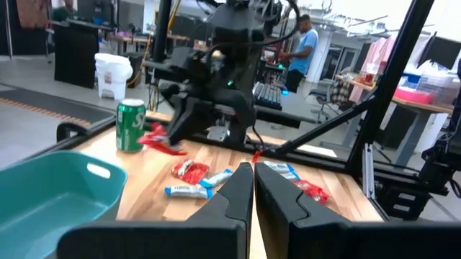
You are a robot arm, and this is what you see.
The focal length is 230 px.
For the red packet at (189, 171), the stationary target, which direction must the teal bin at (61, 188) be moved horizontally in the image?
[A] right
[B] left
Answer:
A
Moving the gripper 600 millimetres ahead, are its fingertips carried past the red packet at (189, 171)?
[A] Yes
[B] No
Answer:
A
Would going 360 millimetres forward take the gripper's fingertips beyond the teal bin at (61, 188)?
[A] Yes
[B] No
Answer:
A
